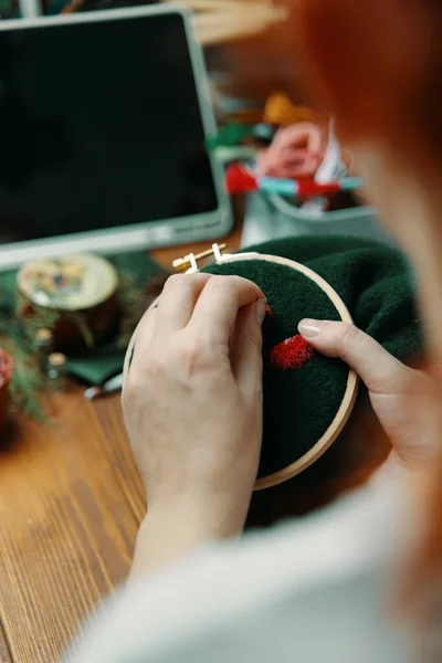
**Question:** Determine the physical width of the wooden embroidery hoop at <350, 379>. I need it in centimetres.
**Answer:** ~15.3 cm

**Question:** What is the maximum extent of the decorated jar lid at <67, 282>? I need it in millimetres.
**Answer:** ~96 mm

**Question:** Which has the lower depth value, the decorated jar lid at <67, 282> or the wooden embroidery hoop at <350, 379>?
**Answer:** the wooden embroidery hoop

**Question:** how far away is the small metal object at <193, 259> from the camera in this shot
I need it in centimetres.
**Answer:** ~89.7 cm

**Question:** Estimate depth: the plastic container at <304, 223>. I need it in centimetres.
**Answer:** ~112.7 cm

